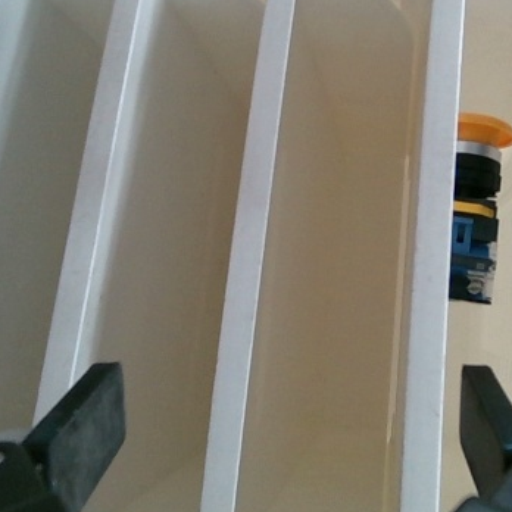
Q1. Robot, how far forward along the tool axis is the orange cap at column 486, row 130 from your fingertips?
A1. Approx. 0.08 m.

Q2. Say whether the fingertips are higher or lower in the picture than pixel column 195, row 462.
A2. Higher.

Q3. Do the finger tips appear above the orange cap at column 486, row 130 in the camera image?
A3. Nope.

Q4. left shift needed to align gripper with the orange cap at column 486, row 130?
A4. nope

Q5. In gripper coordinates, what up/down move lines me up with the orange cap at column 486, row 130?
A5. Up 0.08 m.

